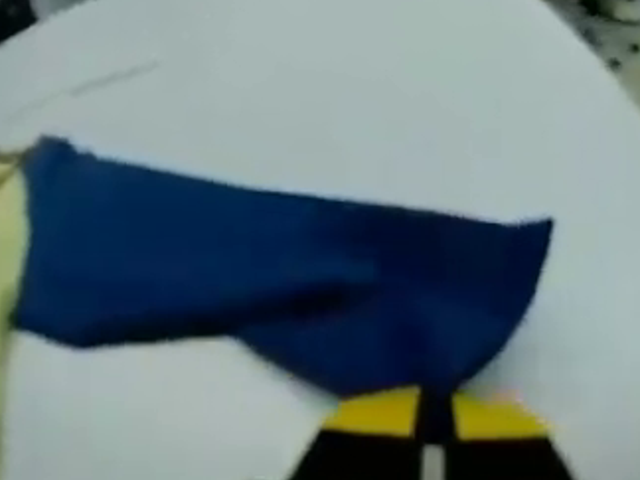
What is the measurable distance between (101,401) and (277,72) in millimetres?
284

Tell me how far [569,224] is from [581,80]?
0.524 ft

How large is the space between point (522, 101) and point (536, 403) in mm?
210

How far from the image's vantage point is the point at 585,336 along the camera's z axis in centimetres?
14.7

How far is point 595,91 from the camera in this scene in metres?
0.248

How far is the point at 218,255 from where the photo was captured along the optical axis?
7.66 inches

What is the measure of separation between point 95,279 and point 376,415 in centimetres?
17.3

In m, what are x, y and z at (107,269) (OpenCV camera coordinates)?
(-0.116, 0.018, 0.204)

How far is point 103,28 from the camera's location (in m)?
0.603

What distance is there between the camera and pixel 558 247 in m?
0.178

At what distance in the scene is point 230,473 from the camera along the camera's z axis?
14.8cm

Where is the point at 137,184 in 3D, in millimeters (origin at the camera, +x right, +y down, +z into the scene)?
(-128, -34, 267)

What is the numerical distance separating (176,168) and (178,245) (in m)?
0.093

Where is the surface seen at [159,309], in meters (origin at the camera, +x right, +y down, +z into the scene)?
(-0.078, 0.033, 0.187)

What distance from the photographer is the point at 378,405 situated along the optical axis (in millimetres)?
102

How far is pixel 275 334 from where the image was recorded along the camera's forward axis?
171 millimetres

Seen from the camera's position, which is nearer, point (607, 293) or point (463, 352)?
point (463, 352)

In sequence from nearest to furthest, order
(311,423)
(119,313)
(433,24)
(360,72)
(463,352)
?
1. (463,352)
2. (311,423)
3. (119,313)
4. (360,72)
5. (433,24)

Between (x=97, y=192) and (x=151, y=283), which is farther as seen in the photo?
(x=97, y=192)

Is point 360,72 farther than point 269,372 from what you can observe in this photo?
Yes

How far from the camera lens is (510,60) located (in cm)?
29.2

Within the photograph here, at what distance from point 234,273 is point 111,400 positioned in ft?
0.307

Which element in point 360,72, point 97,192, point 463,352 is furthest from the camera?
point 360,72
